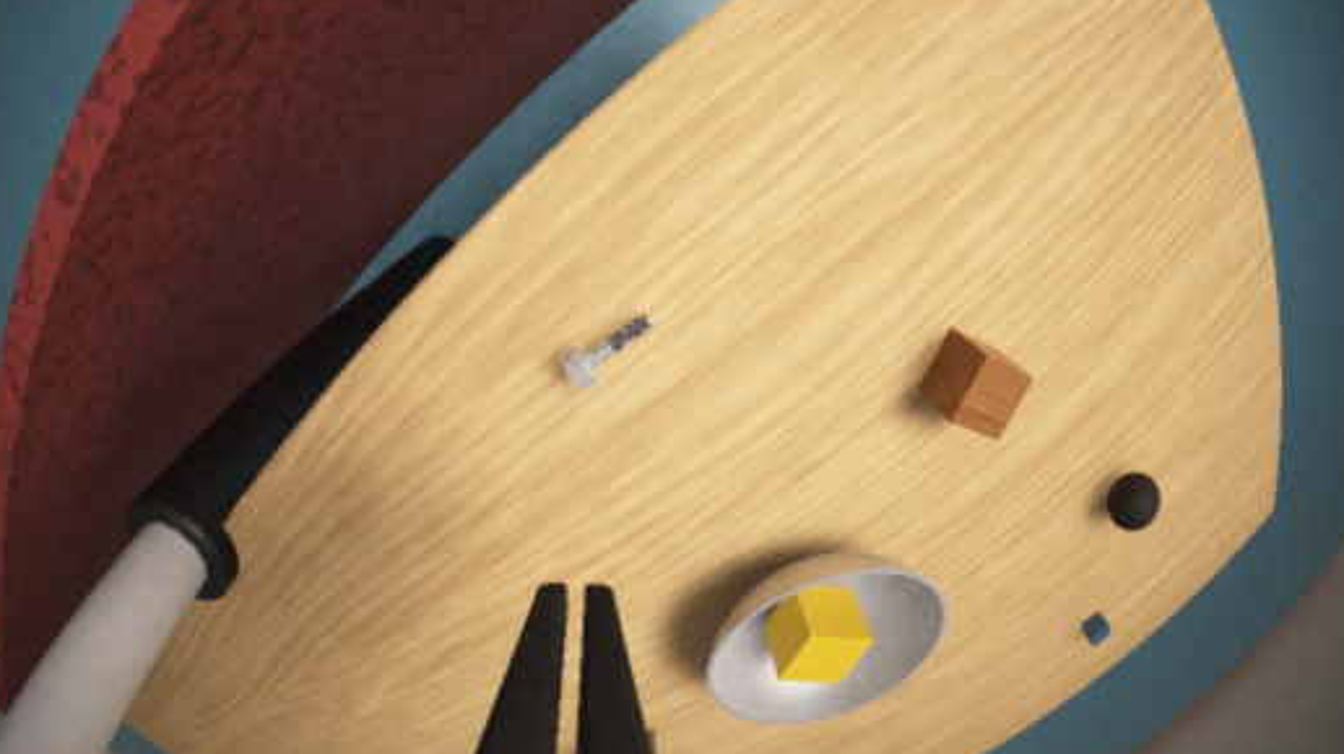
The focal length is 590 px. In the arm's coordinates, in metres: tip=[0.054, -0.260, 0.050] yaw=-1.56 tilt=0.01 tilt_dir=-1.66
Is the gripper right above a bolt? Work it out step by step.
Bolt: pixel (586, 362)
Where the gripper would land: (592, 364)
Offset right in the picture ≈ -0.003 m
Offset up in the picture ≈ 0.001 m
Picture right, in the arm's axes = (cos(yaw), sin(yaw)) = (cos(-1.56), sin(-1.56)) = (0.011, -1.000)
Picture up, in the arm's axes = (-sin(yaw), cos(yaw)) = (1.000, 0.011)
Move = offset right × picture right + offset up × picture up = -0.003 × (0.011, -1.000) + 0.001 × (1.000, 0.011) = (0.001, 0.003) m
Target = tip + move = (0.054, -0.260) + (0.001, 0.003) = (0.055, -0.257) m
Length of the move = √(0.001² + 0.003²) = 0.003 m
Lined up (within 0.02 m)? 0.003 < 0.02, so yes
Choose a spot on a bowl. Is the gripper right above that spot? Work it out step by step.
Bowl: pixel (887, 661)
Where the gripper would land: (592, 364)
Offset right in the picture ≈ 0.187 m
Offset up in the picture ≈ -0.205 m
Picture right, in the arm's axes = (cos(yaw), sin(yaw)) = (cos(-1.56), sin(-1.56)) = (0.011, -1.000)
Picture up, in the arm's axes = (-sin(yaw), cos(yaw)) = (1.000, 0.011)
Move = offset right × picture right + offset up × picture up = 0.187 × (0.011, -1.000) + (-0.205) × (1.000, 0.011) = (-0.203, -0.189) m
Target = tip + move = (0.054, -0.260) + (-0.203, -0.189) = (-0.149, -0.449) m
Length of the move = √((-0.203)² + (-0.189)²) = 0.277 m
Lined up (within 0.02 m)? 0.277 ≥ 0.02, so no
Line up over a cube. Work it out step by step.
Cube: pixel (817, 635)
Where the gripper would land: (592, 364)
Offset right in the picture ≈ 0.120 m
Offset up in the picture ≈ -0.148 m
Picture right, in the arm's axes = (cos(yaw), sin(yaw)) = (cos(-1.56), sin(-1.56)) = (0.011, -1.000)
Picture up, in the arm's axes = (-sin(yaw), cos(yaw)) = (1.000, 0.011)
Move = offset right × picture right + offset up × picture up = 0.120 × (0.011, -1.000) + (-0.148) × (1.000, 0.011) = (-0.147, -0.122) m
Target = tip + move = (0.054, -0.260) + (-0.147, -0.122) = (-0.093, -0.382) m
Length of the move = √((-0.147)² + (-0.122)²) = 0.191 m
Lined up before moving (within 0.02 m)? 0.191 ≥ 0.02, so no
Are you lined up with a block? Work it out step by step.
Block: pixel (973, 383)
Where the gripper would land: (592, 364)
Offset right in the picture ≈ 0.174 m
Offset up in the picture ≈ 0.001 m
Picture right, in the arm's axes = (cos(yaw), sin(yaw)) = (cos(-1.56), sin(-1.56)) = (0.011, -1.000)
Picture up, in the arm's axes = (-sin(yaw), cos(yaw)) = (1.000, 0.011)
Move = offset right × picture right + offset up × picture up = 0.174 × (0.011, -1.000) + 0.001 × (1.000, 0.011) = (0.003, -0.174) m
Target = tip + move = (0.054, -0.260) + (0.003, -0.174) = (0.057, -0.434) m
Length of the move = √(0.003² + (-0.174)²) = 0.174 m
Lined up (within 0.02 m)? 0.174 ≥ 0.02, so no
